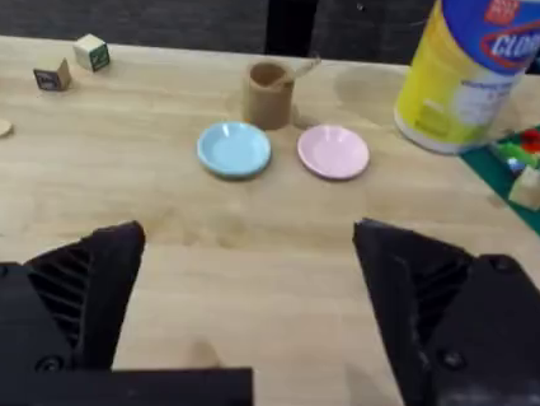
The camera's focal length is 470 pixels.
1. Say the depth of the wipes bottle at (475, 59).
44.9 cm.
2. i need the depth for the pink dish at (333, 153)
52.1 cm.
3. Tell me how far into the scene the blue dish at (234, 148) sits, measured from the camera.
50.7 cm.
